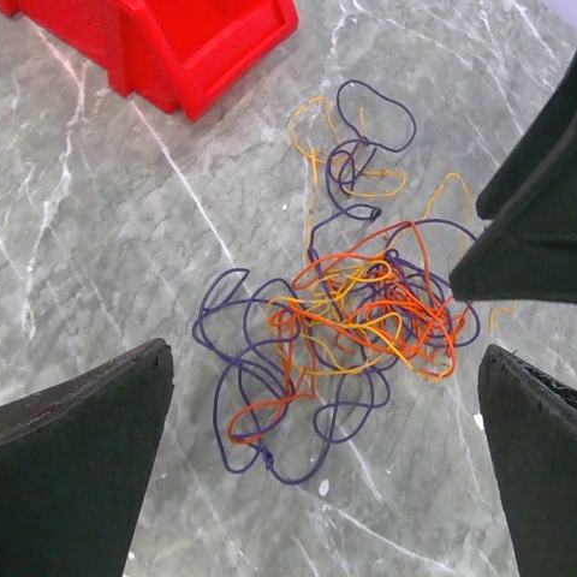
the depth at the red bin @ x=147, y=48?
28.5 centimetres
How far does the red bin @ x=147, y=48 sit to either side of the jaws?
10.6 centimetres to the left
